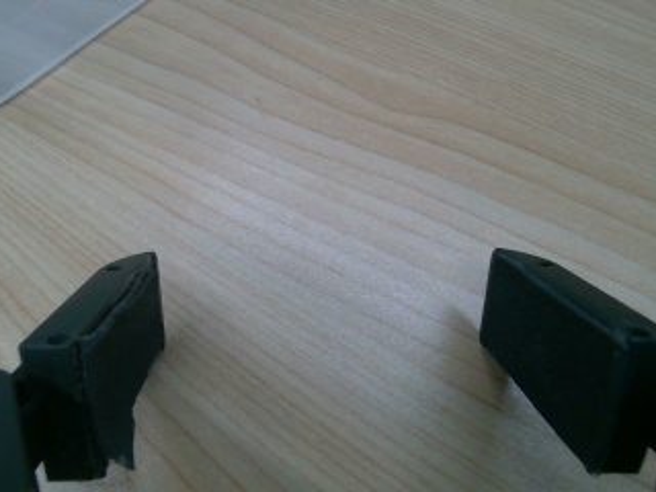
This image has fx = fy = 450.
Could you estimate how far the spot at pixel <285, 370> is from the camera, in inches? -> It's roughly 3.9 inches from the lens.
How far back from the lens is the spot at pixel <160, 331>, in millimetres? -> About 98 millimetres from the camera.
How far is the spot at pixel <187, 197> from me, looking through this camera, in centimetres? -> Looks like 12.0 centimetres.
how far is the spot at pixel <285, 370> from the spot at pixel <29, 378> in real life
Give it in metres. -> The distance is about 0.054 metres.
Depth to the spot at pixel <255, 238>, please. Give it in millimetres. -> It's about 116 millimetres away.
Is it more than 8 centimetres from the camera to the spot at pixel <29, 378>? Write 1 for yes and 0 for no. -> 0
